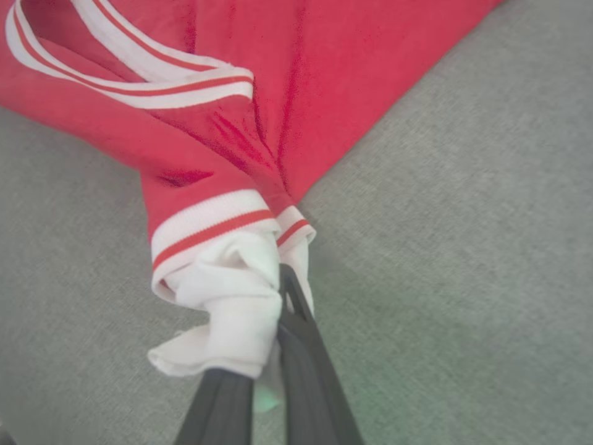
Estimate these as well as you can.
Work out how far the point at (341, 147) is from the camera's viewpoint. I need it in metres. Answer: In this image, the depth of the point at (341, 147) is roughly 0.161 m.
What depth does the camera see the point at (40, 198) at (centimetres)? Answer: The z-distance from the camera to the point at (40, 198) is 17.1 cm.
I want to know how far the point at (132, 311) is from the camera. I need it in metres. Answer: The distance from the camera to the point at (132, 311) is 0.153 m.
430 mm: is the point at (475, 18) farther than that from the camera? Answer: No.
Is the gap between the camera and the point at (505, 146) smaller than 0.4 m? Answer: Yes.
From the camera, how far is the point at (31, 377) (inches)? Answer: The depth of the point at (31, 377) is 6.0 in.
